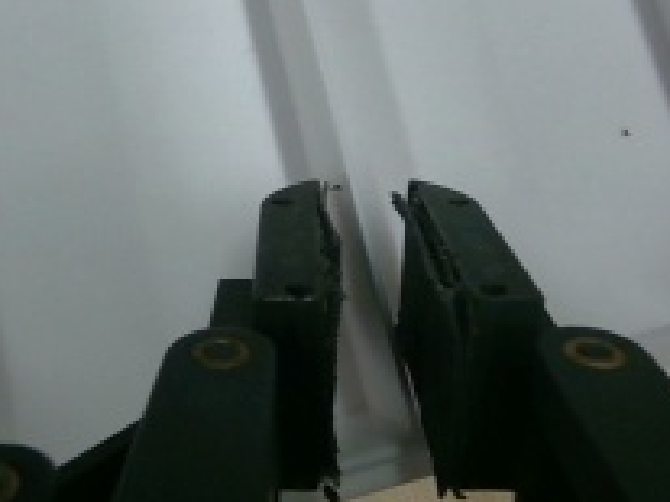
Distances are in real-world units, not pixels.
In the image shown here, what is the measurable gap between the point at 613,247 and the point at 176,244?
0.121 m

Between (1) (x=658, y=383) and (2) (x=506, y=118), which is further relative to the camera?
(2) (x=506, y=118)

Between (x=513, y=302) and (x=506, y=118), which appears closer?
(x=513, y=302)

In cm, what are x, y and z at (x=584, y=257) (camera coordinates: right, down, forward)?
(6.9, 0.1, 19.9)

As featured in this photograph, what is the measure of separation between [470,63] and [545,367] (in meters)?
0.147

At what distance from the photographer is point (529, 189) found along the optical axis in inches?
7.88

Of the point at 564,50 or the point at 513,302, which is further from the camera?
the point at 564,50

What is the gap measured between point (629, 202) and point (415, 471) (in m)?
0.128

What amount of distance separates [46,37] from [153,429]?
0.526 feet

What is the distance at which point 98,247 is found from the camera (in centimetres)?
18.4

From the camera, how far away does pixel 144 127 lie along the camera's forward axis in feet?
0.623

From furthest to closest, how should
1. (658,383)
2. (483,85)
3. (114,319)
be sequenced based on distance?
(483,85) → (114,319) → (658,383)

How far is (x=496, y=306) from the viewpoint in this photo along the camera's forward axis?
7.8cm

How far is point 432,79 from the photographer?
200 mm

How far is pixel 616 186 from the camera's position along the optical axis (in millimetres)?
203

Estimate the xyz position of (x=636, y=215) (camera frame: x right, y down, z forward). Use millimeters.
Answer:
(85, -10, 203)

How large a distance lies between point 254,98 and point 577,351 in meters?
0.139

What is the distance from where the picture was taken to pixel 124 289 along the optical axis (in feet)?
0.603

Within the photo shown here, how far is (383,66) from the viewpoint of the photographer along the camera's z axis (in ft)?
0.648

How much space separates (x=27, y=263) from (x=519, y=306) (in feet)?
0.472

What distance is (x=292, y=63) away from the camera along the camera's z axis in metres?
0.188

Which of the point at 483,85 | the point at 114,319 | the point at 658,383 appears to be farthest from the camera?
the point at 483,85

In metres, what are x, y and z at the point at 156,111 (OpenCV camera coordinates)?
(-0.049, -0.039, 0.191)
